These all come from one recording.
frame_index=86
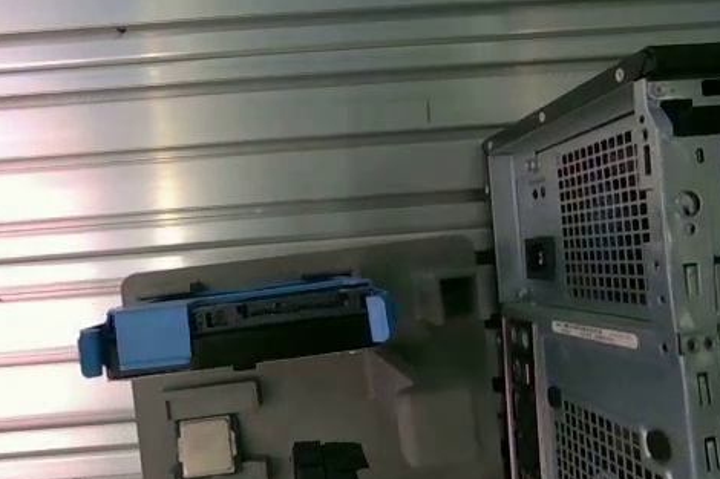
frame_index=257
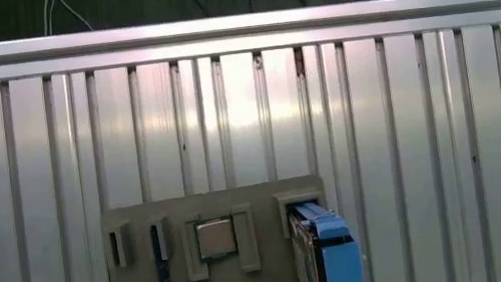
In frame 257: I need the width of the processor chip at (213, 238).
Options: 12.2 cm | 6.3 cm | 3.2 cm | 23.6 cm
3.2 cm
